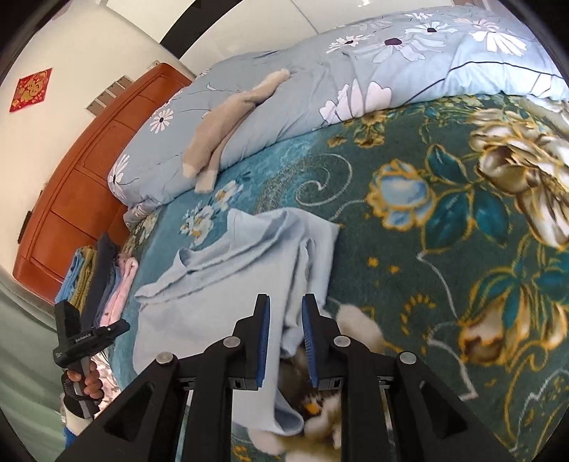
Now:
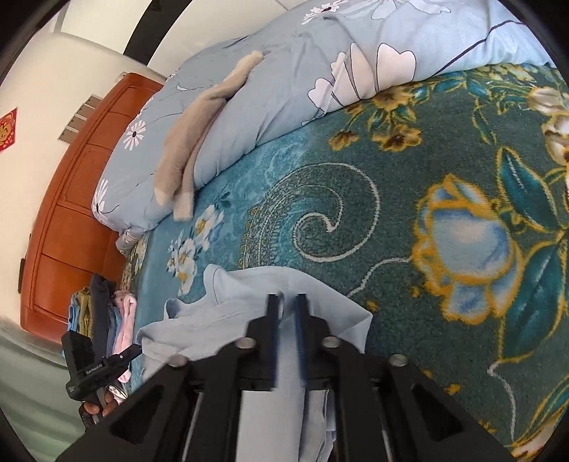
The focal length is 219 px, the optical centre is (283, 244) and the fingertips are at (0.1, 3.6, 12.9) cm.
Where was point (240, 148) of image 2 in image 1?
[264, 141]
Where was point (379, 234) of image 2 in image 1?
[349, 189]
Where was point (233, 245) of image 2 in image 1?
[249, 203]
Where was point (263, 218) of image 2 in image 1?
[275, 185]
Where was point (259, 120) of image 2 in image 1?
[281, 123]
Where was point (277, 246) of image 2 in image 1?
[283, 201]
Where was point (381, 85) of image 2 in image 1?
[367, 109]
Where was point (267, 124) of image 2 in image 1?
[287, 127]
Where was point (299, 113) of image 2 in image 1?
[311, 122]
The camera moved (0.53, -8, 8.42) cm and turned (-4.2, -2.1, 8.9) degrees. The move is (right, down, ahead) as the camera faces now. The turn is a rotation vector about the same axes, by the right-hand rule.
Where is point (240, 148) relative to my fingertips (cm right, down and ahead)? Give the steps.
In image 1: (264, 141)
Lens distortion: too large to triangulate
Depth ≈ 27.6 cm
Right of the camera ≈ -6.0 cm
Down from the camera ≈ -13.3 cm
From the fingertips = (right, down, depth) - fingertips = (-6.0, -13.3, 27.6) - (0.1, 3.6, 12.9) = (-6.1, -16.9, 14.7) cm
Between the fingers? no
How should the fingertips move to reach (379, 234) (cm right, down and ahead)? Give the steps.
In image 1: (349, 189)
Lens distortion: small
With the camera's turn undone = (349, 189) rotated by (4.2, 2.1, -8.9) degrees = (349, 160)
Shift in y = 160 - 234 = -74 px
Pixels from centre = 160 - 244 = -84 px
Depth = (focal length · move down - pixels from centre · move ahead) / shift = (219 · (-8) - (-84) · 8.42) / (-74) = (-1752 - (-707.28)) / (-74) = -1044.72 / (-74) = 14.1 cm
Right of the camera ≈ 6.6 cm
Down from the camera ≈ -0.7 cm
From the fingertips = (right, down, depth) - fingertips = (6.6, -0.7, 14.1) - (0.1, 3.6, 12.9) = (6.5, -4.3, 1.2) cm
Between the fingers? no
